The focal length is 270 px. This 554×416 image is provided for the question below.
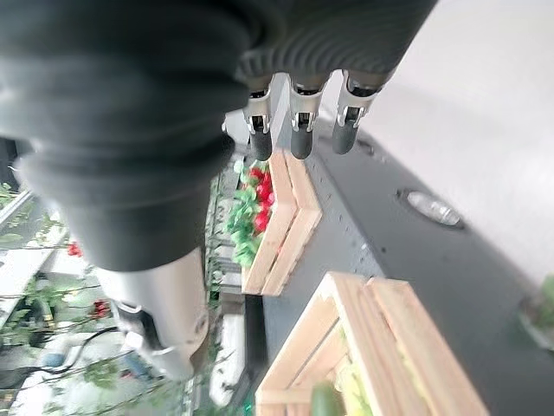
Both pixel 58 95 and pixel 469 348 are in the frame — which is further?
pixel 469 348

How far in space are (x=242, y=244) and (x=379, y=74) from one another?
90.9cm

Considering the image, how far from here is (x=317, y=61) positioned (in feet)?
0.267

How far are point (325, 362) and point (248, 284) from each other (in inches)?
19.39

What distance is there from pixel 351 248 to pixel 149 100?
0.573 metres

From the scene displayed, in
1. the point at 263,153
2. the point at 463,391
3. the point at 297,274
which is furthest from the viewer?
the point at 297,274

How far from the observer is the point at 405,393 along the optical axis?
266 mm

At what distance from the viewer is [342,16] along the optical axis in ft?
0.225

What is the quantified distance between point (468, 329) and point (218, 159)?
500mm

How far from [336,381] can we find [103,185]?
0.610 m

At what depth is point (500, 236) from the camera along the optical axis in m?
0.672

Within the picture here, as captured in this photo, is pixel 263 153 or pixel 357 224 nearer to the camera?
pixel 263 153

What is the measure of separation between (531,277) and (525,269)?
0.81 inches

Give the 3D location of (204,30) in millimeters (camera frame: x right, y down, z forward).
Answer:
(-11, -35, 50)

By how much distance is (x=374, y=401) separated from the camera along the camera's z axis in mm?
255

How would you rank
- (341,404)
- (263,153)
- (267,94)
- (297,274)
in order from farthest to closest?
(297,274) > (341,404) > (263,153) > (267,94)

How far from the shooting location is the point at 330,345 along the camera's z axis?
0.491m

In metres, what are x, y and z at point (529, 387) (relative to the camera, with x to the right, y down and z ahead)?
(0.344, 0.216, 0.351)

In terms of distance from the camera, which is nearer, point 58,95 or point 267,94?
point 58,95

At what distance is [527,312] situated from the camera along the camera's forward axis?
493 mm

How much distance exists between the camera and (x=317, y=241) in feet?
2.520

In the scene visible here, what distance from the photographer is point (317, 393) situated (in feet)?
1.695

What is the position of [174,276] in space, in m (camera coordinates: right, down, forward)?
(-0.021, 0.013, 0.065)
